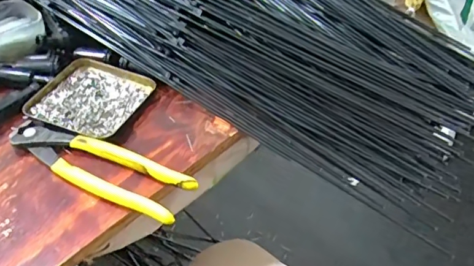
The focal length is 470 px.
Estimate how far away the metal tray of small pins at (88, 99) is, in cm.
45.6
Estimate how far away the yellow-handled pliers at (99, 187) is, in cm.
39.2
